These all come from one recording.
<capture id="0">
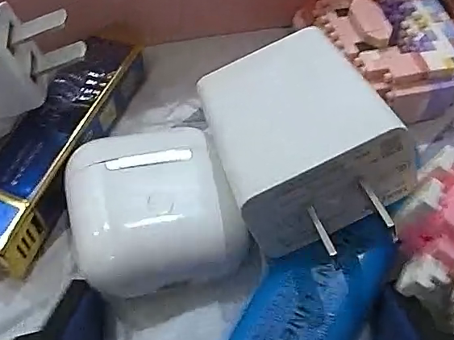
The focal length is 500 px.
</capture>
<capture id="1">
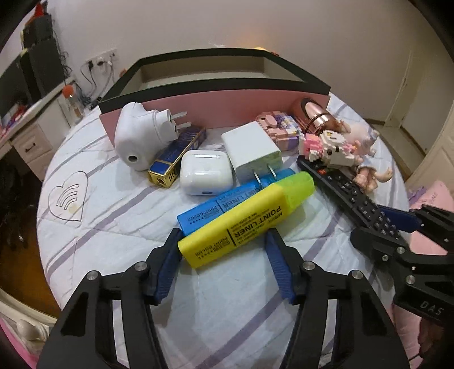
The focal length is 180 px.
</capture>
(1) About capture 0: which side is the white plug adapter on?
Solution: Right.
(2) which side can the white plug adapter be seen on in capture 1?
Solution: Left.
